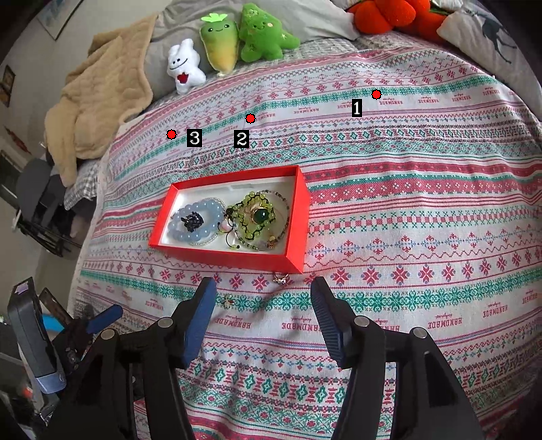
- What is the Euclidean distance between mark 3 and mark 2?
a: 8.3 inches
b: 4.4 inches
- a
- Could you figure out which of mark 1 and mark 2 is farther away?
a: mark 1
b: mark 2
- b
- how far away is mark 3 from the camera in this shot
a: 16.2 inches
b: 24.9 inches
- a
